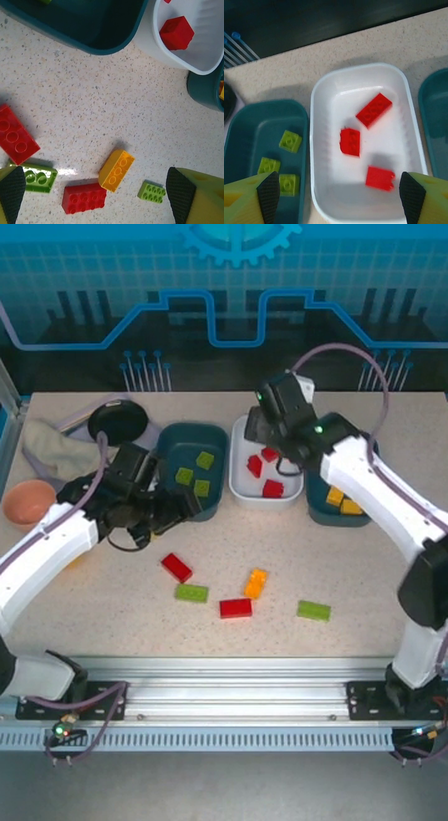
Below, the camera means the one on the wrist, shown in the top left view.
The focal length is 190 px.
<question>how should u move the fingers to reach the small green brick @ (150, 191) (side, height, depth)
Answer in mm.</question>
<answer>106 to the right, then 234 down, then 181 forward</answer>
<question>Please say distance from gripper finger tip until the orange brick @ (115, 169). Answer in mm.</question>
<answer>208</answer>
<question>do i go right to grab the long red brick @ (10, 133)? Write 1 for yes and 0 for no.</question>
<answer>0</answer>
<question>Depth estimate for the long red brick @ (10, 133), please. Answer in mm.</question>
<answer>203</answer>
